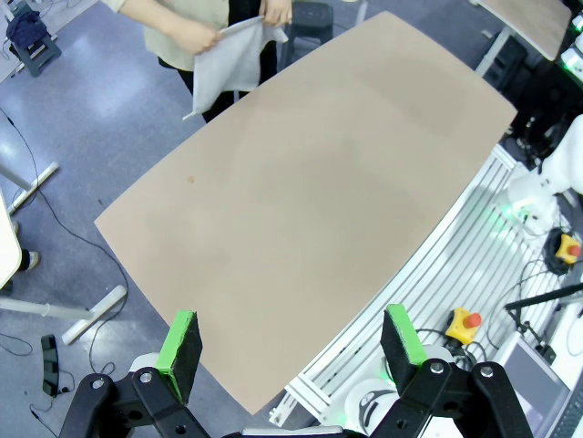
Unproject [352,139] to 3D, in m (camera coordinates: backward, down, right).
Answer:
(-0.825, -0.221, 0.163)

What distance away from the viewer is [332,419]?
0.723 m

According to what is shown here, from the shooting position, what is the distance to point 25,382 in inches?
53.58

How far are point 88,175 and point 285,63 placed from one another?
55.12 inches

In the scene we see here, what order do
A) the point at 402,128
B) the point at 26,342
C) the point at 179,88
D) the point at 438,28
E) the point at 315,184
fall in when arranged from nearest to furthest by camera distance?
the point at 315,184, the point at 402,128, the point at 26,342, the point at 179,88, the point at 438,28

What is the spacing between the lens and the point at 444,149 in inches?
32.56

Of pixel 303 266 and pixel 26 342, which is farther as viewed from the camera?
pixel 26 342

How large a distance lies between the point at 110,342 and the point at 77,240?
619 mm

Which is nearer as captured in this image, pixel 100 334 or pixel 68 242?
pixel 100 334

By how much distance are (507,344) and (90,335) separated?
1.872 m

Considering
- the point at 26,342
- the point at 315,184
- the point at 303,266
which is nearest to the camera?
the point at 303,266

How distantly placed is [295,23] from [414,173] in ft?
4.299

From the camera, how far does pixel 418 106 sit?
869 mm

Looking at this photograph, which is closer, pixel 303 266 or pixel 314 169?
pixel 303 266

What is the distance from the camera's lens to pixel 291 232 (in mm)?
744

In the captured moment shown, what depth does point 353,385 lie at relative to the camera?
30.21 inches

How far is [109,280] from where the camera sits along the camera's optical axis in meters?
1.583

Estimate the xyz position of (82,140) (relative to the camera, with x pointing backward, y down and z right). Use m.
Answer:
(-1.844, -0.556, -1.376)

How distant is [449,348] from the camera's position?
2.502 feet

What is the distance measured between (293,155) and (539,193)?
2.489 ft

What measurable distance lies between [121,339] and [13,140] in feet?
5.924

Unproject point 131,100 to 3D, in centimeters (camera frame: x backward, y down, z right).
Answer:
(-194.0, -83.2, -106.4)

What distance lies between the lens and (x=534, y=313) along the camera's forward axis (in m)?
0.826
